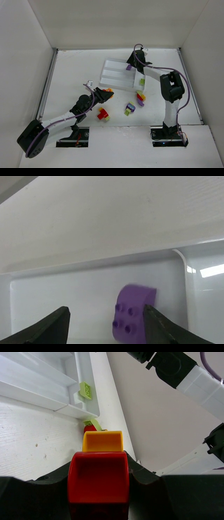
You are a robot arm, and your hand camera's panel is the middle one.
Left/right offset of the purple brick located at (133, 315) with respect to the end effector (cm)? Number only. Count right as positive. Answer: +2.3
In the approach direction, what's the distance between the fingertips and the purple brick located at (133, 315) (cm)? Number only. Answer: 1.6
